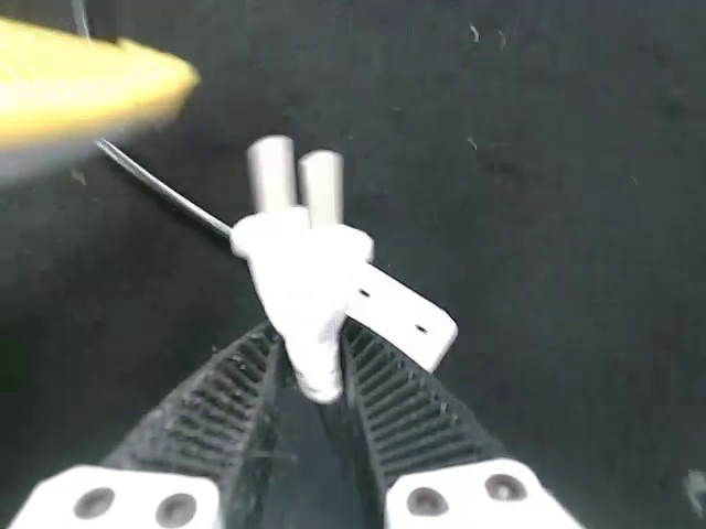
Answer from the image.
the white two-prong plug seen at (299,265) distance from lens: 105 millimetres
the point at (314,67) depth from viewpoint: 187 millimetres
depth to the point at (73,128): 84 millimetres
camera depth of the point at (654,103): 199 millimetres
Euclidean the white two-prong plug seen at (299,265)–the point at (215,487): 46 millimetres
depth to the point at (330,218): 109 millimetres
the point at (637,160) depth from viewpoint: 196 millimetres
